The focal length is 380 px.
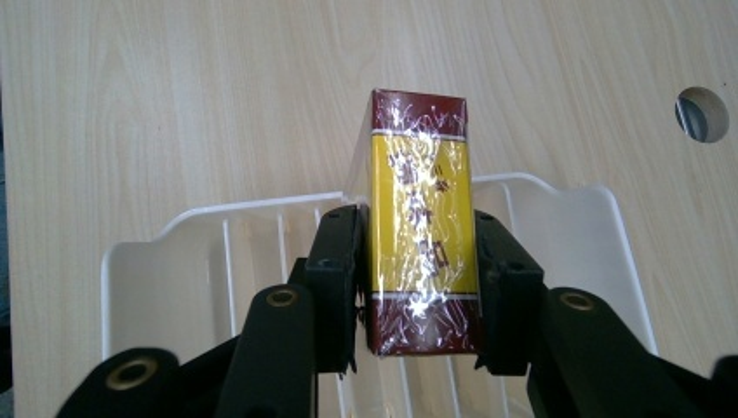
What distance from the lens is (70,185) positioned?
24.3cm

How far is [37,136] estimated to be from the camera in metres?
0.246

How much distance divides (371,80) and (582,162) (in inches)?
6.80

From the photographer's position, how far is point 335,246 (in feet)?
0.271

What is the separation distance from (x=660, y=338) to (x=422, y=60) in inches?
10.62

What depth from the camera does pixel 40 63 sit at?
25.5 centimetres

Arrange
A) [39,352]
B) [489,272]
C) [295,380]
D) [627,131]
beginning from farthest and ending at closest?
[627,131] > [39,352] > [489,272] > [295,380]

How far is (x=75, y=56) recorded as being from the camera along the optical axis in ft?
0.848

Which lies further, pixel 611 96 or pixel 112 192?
pixel 611 96

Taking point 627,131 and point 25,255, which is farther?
point 627,131

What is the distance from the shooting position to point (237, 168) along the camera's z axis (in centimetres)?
25.8

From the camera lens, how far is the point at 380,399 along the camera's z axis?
0.243 metres

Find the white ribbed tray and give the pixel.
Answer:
(164, 253)

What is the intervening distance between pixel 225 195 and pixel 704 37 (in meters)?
0.415

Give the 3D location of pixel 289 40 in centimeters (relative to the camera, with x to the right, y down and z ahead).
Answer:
(-5.8, -12.4, 27.9)

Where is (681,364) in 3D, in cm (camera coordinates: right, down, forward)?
(22.6, 11.3, 27.1)

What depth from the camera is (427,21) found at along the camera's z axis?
0.294m

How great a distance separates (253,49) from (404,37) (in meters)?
0.114
